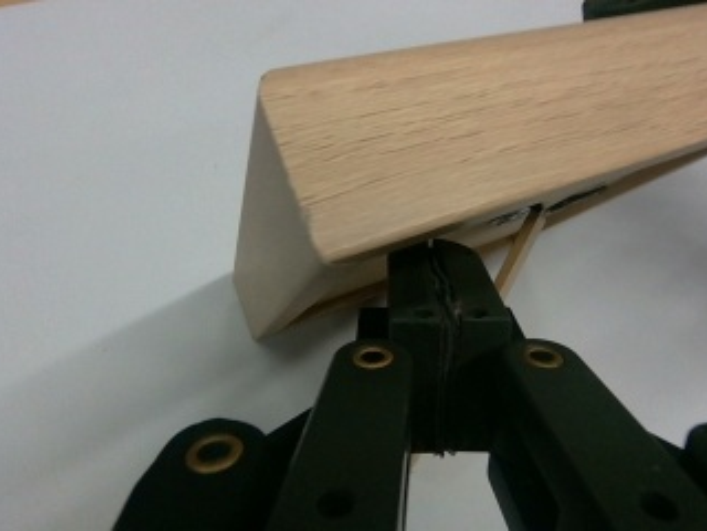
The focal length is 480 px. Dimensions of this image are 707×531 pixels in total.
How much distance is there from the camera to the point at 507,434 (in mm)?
71

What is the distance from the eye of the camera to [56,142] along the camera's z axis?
0.716 feet

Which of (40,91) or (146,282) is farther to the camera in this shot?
(40,91)

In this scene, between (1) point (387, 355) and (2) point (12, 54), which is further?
(2) point (12, 54)

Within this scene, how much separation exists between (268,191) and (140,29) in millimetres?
251

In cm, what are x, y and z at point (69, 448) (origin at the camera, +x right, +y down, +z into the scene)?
(-8.5, 5.5, 14.8)

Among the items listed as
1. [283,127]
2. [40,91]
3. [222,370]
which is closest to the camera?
[283,127]

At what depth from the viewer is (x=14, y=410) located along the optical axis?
153mm

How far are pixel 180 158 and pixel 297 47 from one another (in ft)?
0.35

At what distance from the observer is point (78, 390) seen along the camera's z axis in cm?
15.8

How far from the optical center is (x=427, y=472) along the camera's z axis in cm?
15.2

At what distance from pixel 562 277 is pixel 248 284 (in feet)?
0.44

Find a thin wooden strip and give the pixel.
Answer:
(522, 244)

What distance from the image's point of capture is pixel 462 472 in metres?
0.15

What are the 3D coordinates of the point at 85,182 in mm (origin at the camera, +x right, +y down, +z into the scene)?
(-112, -35, 207)

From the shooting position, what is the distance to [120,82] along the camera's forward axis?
0.24m

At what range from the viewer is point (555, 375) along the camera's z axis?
6.6cm

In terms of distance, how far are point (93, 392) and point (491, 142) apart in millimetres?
148
